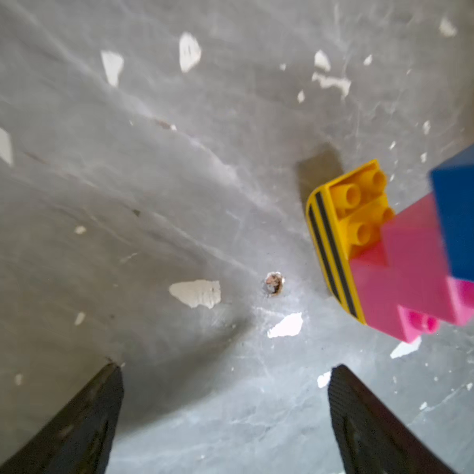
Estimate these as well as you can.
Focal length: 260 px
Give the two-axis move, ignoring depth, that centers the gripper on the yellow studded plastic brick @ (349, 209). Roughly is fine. 2 in to the right; 2 in up
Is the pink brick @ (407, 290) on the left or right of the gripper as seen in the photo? right
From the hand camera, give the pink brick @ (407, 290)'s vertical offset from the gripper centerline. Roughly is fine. 1 in up
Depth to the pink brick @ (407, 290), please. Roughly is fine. 4 in
